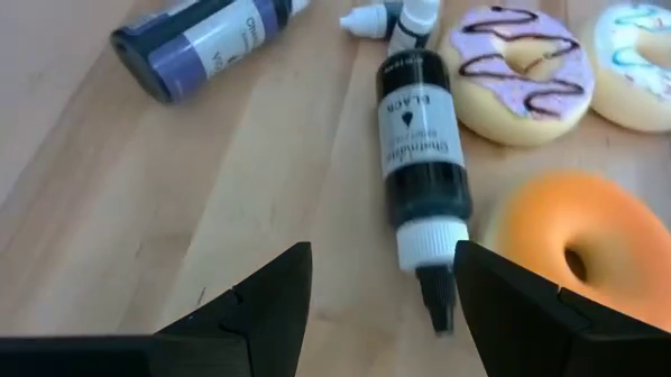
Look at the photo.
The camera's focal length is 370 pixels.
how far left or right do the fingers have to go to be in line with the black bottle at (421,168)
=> right: 1.4 cm
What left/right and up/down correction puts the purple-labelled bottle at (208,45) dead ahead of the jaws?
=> left: 7.5 cm and up: 6.3 cm
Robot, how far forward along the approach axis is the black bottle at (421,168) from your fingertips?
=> 3.7 cm
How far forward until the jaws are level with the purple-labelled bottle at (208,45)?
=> 7.4 cm
